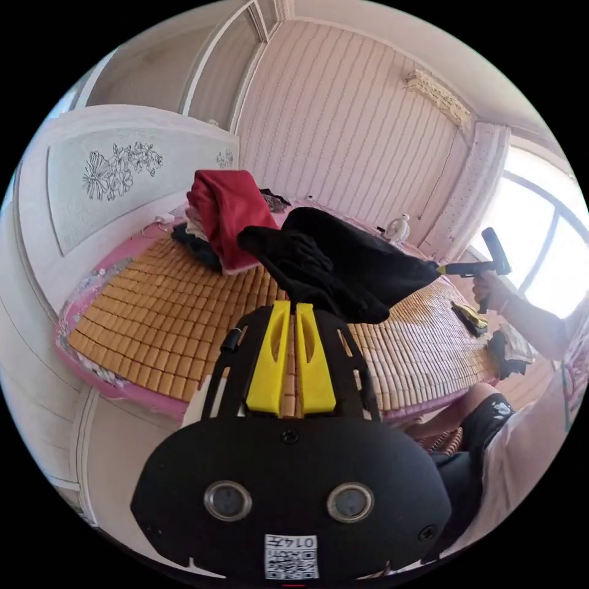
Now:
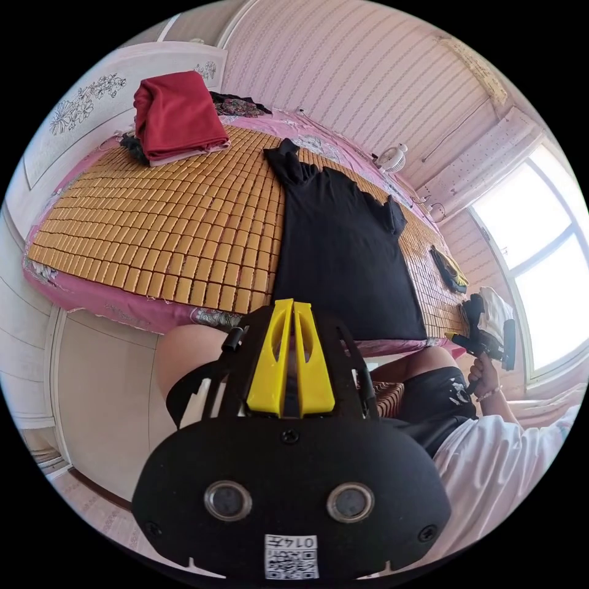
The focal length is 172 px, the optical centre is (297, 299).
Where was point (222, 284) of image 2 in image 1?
hidden
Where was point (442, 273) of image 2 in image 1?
[465, 324]
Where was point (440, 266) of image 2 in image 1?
[463, 319]
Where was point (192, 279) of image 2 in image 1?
hidden
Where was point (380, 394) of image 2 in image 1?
[448, 441]
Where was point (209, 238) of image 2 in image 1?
hidden
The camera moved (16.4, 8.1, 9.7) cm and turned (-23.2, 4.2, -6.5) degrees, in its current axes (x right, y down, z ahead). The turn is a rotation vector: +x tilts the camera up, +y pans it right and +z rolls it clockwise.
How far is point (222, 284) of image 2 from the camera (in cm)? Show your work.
Same point in image 1: hidden, so can't triangulate
Depth ≈ 25.1 cm
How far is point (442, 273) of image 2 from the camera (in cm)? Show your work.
Same point in image 1: (465, 324)
Lens distortion: too large to triangulate
Depth ≈ 68.6 cm
